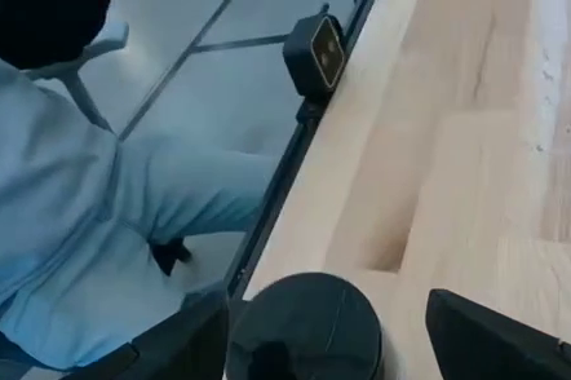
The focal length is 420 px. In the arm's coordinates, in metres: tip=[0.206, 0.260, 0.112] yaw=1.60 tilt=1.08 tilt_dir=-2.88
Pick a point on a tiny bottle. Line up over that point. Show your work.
Tiny bottle: at (308, 356)
Spot straight below the gripper: (326, 305)
Gap right in the image ≈ -0.004 m
Gap up in the image ≈ -0.014 m
Image right, in the arm's axes = (cos(yaw), sin(yaw)) = (cos(1.60), sin(1.60)) = (-0.029, 1.000)
Image up, in the arm's axes = (-sin(yaw), cos(yaw)) = (-1.000, -0.029)
Move = gap right × image right + gap up × image up = -0.004 × (-0.029, 1.000) + (-0.014) × (-1.000, -0.029) = (0.014, -0.004) m
Target = tip + move = (0.206, 0.260) + (0.014, -0.004) = (0.220, 0.256) m
Distance to move = √(0.014² + (-0.004)²) = 0.015 m
Lined up before moving (within 0.02 m)? 0.015 < 0.02, so yes
